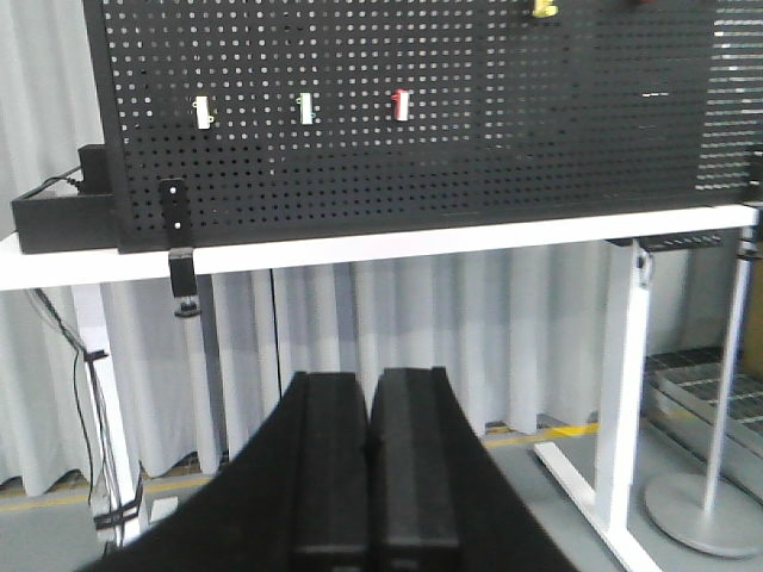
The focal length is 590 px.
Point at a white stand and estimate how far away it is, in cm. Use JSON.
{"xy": [602, 505], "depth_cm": 139.7}
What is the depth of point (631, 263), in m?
1.18
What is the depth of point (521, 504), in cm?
7.7
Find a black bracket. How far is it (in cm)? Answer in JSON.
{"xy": [171, 187], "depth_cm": 76.1}
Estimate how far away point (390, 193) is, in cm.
81.8
